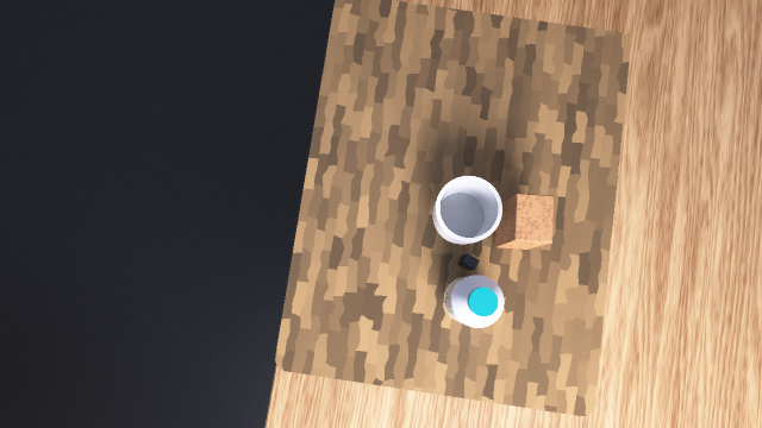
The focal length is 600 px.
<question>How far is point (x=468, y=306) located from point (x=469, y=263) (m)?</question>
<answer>0.08 metres</answer>
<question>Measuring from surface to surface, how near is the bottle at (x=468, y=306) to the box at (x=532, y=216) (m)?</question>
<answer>0.05 metres</answer>
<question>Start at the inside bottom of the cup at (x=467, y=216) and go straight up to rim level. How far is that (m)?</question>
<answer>0.07 metres</answer>
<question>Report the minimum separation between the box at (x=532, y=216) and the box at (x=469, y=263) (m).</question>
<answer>0.03 metres</answer>
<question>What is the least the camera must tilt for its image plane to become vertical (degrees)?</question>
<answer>83°</answer>
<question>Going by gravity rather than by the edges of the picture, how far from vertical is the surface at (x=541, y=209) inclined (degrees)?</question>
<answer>90°</answer>
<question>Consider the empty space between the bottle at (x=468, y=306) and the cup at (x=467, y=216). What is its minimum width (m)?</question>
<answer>0.04 metres</answer>
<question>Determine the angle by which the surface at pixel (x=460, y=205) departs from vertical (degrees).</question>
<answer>90°</answer>
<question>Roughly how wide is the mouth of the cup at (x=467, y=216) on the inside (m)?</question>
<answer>0.07 metres</answer>
